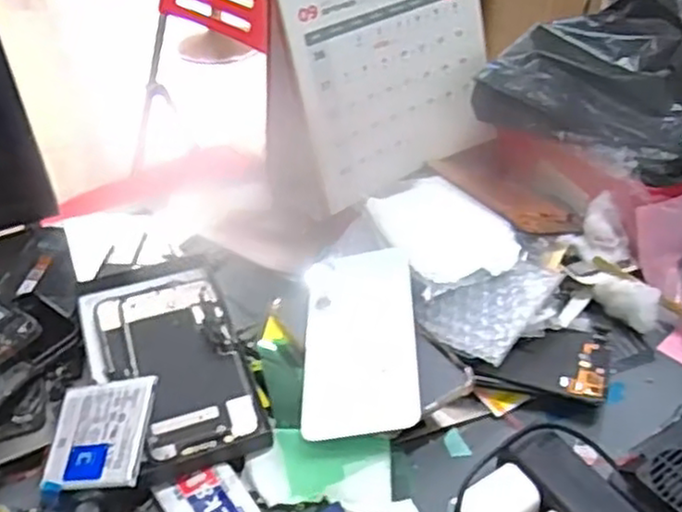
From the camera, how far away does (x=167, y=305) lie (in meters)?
0.53

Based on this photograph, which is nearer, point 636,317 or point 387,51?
point 636,317

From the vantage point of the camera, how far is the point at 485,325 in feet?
1.62

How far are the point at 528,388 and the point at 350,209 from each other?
0.707 feet

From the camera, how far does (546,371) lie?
49.2 centimetres

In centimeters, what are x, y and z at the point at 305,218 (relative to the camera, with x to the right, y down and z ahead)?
(-3.1, -3.3, 63.0)

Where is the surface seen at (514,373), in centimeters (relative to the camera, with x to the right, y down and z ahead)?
(11.7, 7.9, 48.9)

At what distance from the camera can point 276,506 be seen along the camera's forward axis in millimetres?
439

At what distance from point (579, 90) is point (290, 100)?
252 millimetres

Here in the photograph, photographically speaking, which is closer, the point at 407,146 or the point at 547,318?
the point at 547,318

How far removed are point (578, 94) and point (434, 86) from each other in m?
0.12

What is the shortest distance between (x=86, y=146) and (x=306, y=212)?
215.4 centimetres

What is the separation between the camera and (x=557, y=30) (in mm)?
657

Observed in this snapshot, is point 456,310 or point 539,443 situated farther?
point 456,310

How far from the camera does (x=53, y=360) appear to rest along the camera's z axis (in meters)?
0.50

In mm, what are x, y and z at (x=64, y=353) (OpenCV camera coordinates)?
(-192, 67, 501)

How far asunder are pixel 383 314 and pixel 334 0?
0.816 feet

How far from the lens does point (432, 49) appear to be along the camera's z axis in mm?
629

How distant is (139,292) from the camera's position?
0.55m

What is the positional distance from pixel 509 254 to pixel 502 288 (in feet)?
0.11

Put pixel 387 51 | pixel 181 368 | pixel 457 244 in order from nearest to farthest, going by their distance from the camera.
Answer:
pixel 181 368 → pixel 457 244 → pixel 387 51

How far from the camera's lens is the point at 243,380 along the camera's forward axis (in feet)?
1.59

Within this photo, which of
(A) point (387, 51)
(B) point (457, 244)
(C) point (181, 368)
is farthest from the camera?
(A) point (387, 51)
